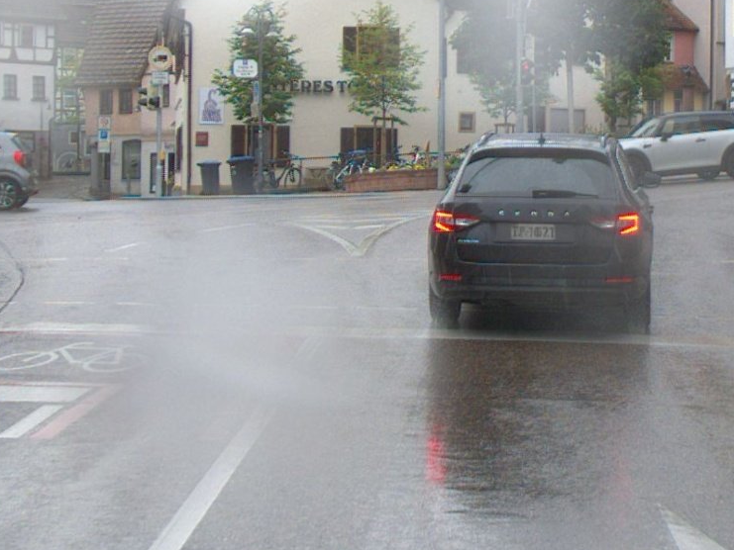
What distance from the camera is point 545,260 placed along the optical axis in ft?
38.2

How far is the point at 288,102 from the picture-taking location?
178 feet

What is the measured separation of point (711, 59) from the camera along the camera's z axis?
74.5 m

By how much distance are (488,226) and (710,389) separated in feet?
7.43

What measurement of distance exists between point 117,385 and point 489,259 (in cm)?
301

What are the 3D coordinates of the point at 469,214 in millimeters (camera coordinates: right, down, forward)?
(747, -427, 11738)

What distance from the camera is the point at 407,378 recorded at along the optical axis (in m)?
10.3

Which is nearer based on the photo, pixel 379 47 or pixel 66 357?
pixel 66 357

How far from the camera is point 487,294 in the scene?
1166cm

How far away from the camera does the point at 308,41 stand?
54379mm

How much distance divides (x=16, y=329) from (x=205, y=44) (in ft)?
138

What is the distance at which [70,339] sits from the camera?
12020mm

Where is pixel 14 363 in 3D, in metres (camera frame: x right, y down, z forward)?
(-2.29, 0.54, 10.83)

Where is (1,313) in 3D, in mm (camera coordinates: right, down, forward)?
(-2975, 286, 13527)

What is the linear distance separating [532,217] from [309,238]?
373 inches

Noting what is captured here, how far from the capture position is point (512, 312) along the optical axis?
38.7 ft

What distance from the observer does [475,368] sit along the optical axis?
11.5 metres

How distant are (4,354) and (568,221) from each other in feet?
13.2

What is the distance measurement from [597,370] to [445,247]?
4.69 ft
